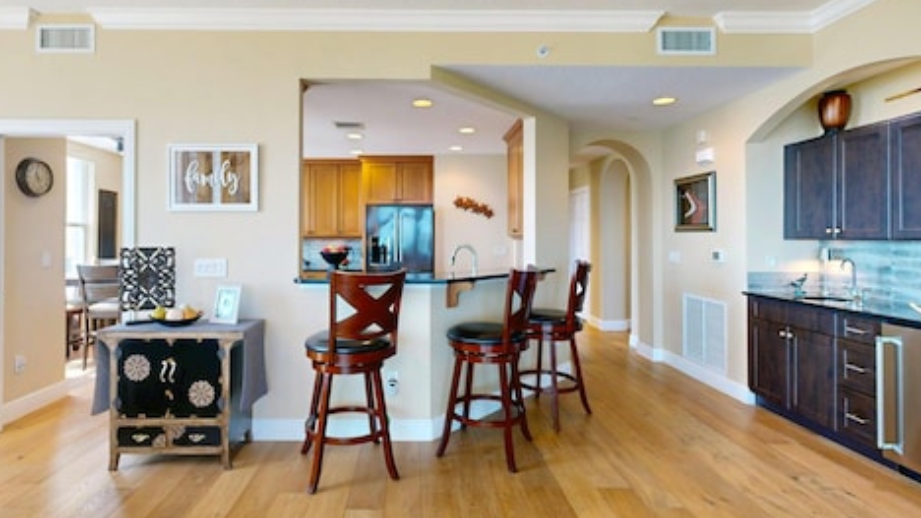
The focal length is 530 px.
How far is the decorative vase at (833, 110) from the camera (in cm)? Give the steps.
Edges: (835, 90), (835, 131)
True size ≈ 28.0 cm
Apparent size = 131 − 90 = 41 px
Depth = focal length × true size / apparent size = 530 × 28.0 / 41 = 362.0 cm
